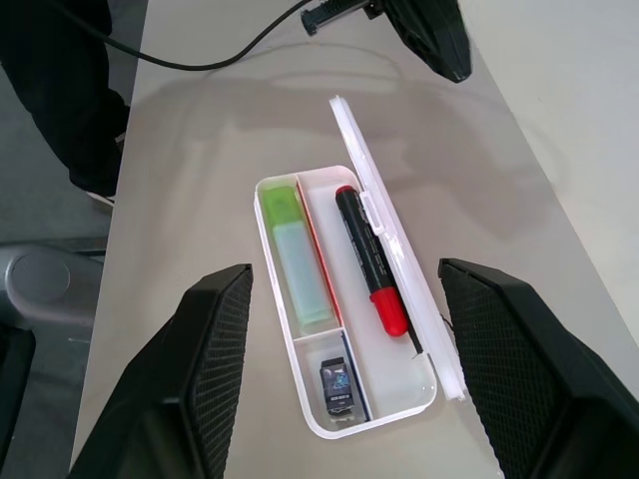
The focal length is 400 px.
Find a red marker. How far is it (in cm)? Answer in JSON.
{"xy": [384, 294], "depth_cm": 28.6}
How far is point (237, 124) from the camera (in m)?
0.391
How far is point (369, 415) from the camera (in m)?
0.263
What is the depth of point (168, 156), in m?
0.368
